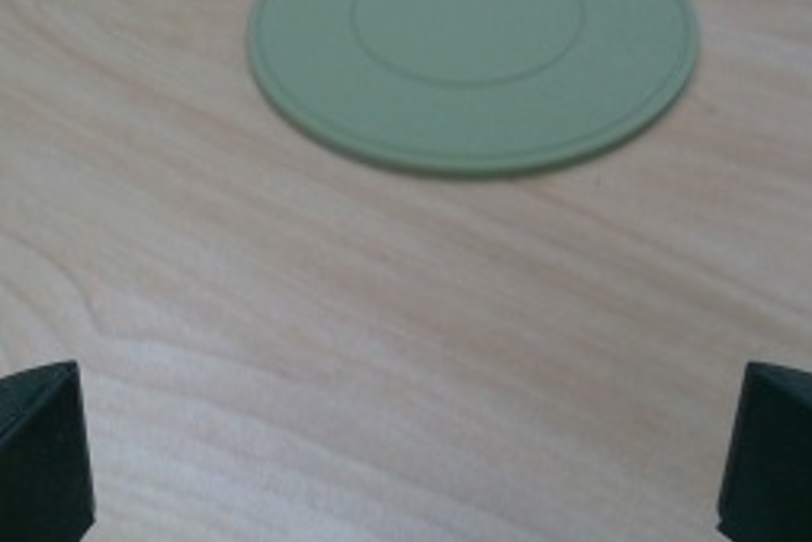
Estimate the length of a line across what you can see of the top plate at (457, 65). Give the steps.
Actual span ≈ 15.0 cm
Edge pixels: (251, 67), (691, 67)
Span in the image = 691 - 251 = 440 px
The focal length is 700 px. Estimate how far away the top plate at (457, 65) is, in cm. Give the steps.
Depth = focal length × actual span / span in the image = 700 × 15.0 / 440 = 23.9 cm
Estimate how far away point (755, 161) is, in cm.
21.2
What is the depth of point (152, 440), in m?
0.177
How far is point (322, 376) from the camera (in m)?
0.183
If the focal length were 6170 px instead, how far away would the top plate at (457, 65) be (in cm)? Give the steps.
Depth = focal length × actual span / span in the image = 6170 × 15.0 / 440 = 210.3 cm
